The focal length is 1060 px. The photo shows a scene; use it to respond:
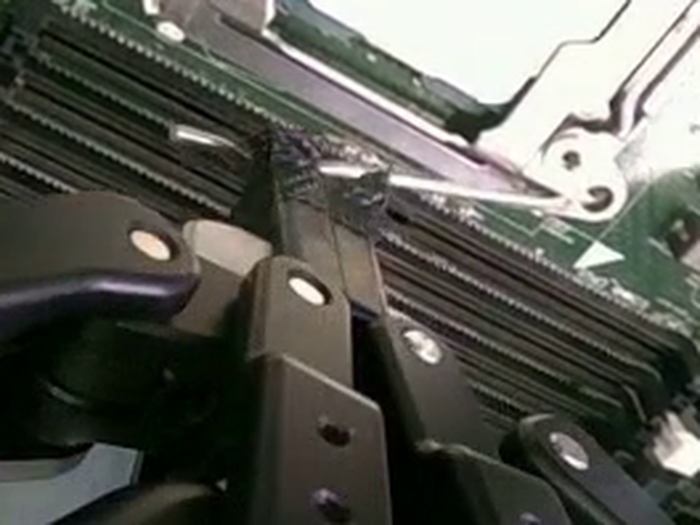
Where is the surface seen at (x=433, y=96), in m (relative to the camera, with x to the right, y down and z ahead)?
(0.013, -0.027, 0.174)

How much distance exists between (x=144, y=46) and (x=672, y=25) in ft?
0.27

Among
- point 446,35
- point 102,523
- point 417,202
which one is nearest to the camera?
point 102,523

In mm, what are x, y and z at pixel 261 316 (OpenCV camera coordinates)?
(-9, 6, 109)

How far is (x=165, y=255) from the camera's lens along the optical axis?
111mm

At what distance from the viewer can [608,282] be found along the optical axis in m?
0.20

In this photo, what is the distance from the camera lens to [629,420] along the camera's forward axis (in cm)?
21.0

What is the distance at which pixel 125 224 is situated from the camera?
4.40 inches

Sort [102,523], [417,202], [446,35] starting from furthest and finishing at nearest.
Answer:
[417,202], [446,35], [102,523]

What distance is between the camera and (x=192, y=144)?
0.18m

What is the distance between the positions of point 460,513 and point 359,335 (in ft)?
0.11

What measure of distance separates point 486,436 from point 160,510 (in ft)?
0.14

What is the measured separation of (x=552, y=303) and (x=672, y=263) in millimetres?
22

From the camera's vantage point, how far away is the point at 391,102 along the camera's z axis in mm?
174

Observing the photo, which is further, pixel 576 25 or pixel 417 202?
pixel 417 202

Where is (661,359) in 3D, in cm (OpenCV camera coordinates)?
(5.8, 1.8, 20.6)

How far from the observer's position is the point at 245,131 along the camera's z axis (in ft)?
0.58

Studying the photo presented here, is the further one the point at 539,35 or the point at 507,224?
the point at 507,224

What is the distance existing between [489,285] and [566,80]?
42mm

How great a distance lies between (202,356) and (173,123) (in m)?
0.07

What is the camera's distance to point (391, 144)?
0.595 ft

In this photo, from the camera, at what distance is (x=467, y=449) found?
0.342 ft

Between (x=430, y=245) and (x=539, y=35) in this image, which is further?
(x=430, y=245)
